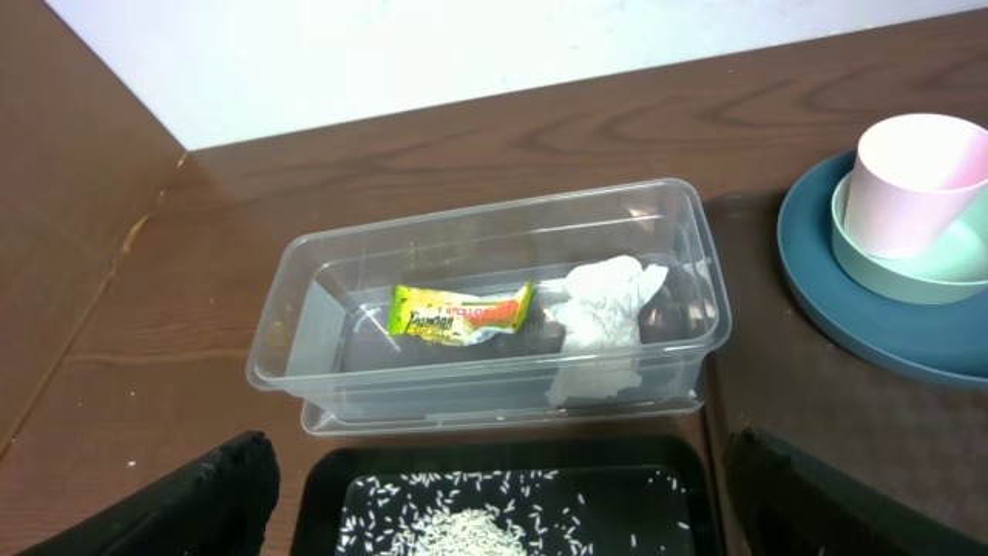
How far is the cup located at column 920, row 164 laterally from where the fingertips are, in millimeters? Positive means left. -289
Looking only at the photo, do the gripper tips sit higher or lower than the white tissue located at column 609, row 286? lower
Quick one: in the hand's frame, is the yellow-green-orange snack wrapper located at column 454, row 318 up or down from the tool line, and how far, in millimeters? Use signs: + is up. -144
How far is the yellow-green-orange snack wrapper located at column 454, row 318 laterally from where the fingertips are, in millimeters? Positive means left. +36
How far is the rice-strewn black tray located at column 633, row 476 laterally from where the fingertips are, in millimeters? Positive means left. -94
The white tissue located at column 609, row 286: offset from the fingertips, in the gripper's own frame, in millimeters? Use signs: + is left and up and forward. -88, -106, +281
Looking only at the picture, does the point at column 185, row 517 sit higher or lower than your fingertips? lower
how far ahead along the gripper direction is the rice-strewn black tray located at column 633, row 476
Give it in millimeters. 177
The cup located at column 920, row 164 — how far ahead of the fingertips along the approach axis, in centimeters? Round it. 27
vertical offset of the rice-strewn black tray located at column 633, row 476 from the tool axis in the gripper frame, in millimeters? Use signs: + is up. -199
